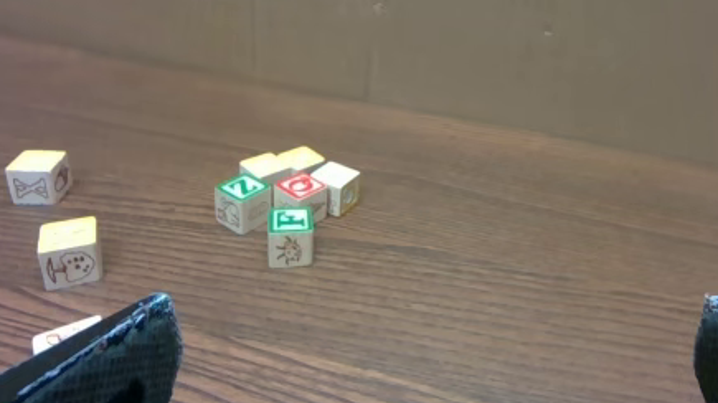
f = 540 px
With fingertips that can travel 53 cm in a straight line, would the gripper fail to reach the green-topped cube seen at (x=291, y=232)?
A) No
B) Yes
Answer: A
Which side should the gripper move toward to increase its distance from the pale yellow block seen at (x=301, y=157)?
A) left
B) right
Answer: B
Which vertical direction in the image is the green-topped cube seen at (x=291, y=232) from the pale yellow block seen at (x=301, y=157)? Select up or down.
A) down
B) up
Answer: A
